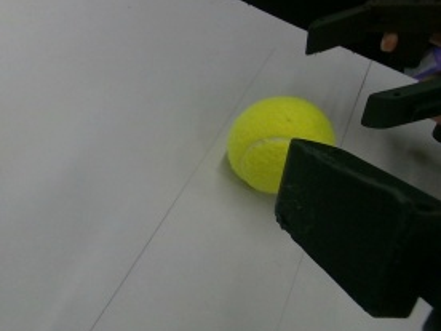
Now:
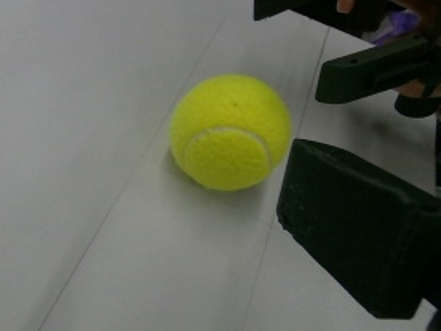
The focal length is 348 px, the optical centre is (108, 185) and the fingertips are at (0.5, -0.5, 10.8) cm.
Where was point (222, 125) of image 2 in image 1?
[276, 136]
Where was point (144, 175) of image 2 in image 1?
[203, 176]
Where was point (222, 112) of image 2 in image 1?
[278, 126]
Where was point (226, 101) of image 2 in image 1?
[281, 117]
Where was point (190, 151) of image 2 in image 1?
[247, 156]
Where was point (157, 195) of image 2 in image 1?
[212, 196]
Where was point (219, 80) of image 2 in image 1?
[275, 100]
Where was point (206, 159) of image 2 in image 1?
[261, 163]
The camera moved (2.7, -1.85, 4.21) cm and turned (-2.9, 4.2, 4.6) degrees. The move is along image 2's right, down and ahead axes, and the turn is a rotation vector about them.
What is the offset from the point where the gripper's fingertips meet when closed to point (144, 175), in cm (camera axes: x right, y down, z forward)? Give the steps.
Same point in image 1: (203, 176)
Lens distortion: small
Corrected for the turn = (203, 176) rotated by (2.9, -4.2, -4.6) degrees = (175, 152)
Parallax in x = 175 − 144 = 31 px
Pixels from centre = 175 − 108 = 67 px
Depth = (focal length × move right − pixels from centre × move ahead) ÷ parallax = (348 × 2.7 − 67 × 4.21) ÷ 31 = (939.6 − 282.07) ÷ 31 = 657.53 ÷ 31 = 21.2 cm
Right of the camera = (x − centre x) × depth ÷ focal length = (144 − 108) × 21.2 ÷ 348 = 2.2 cm
Down from the camera = (y − centre y) × depth ÷ focal length = (175 − 185) × 21.2 ÷ 348 = -0.6 cm
From the fingertips = (right, down, depth) − fingertips = (2.2, -0.6, 21.2) − (0.5, -0.5, 10.8) = (1.7, -0.1, 10.4) cm
Would closing now pinch that exact spot? no
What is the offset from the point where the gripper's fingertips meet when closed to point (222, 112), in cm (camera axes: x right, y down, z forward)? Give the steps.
Same point in image 1: (278, 126)
Lens distortion: small
Corrected for the turn = (278, 126) rotated by (2.9, -4.2, -4.6) degrees = (243, 98)
Parallax in x = 243 − 222 = 21 px
Pixels from centre = 243 − 108 = 135 px
Depth = (focal length × move right − pixels from centre × move ahead) ÷ parallax = (348 × 2.7 − 135 × 4.21) ÷ 21 = (939.6 − 568.35) ÷ 21 = 371.25 ÷ 21 = 17.7 cm
Right of the camera = (x − centre x) × depth ÷ focal length = (222 − 108) × 17.7 ÷ 348 = 5.8 cm
Down from the camera = (y − centre y) × depth ÷ focal length = (112 − 185) × 17.7 ÷ 348 = -3.7 cm
From the fingertips = (right, down, depth) − fingertips = (5.8, -3.7, 17.7) − (0.5, -0.5, 10.8) = (5.3, -3.2, 6.9) cm
Would closing now pinch that exact spot? no
